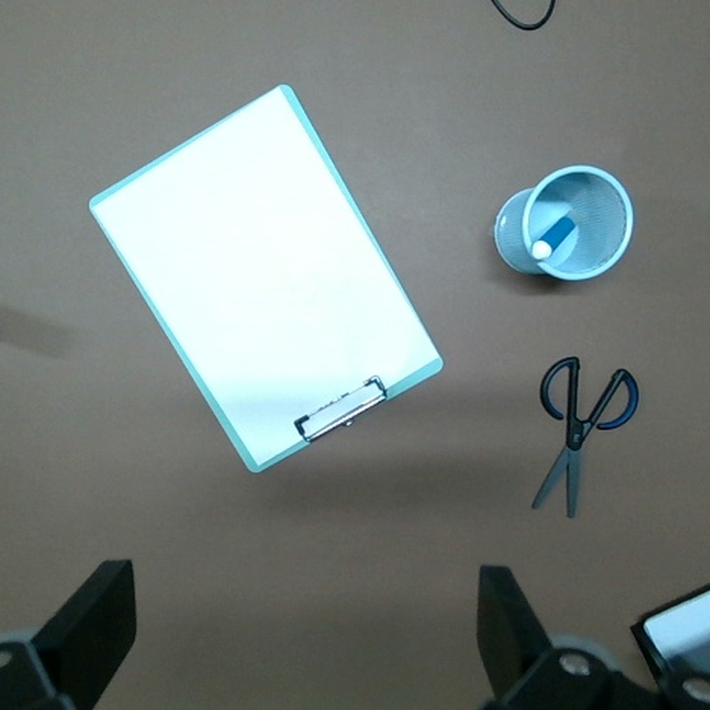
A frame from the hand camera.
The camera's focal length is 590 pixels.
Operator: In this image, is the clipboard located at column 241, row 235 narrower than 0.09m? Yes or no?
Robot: no
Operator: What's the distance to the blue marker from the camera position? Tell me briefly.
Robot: The depth is 0.50m.
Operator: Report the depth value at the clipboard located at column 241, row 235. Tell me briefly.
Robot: It's 0.56m away.
